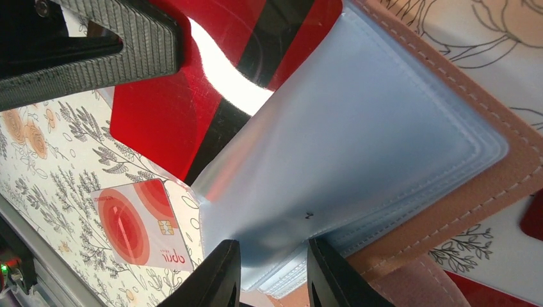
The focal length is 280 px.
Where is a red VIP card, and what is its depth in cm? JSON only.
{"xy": [132, 204], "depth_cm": 16.3}
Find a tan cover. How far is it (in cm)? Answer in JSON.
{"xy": [511, 179], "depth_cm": 5.7}
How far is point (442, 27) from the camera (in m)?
0.064
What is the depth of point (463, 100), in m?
0.058
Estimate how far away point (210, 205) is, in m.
0.100
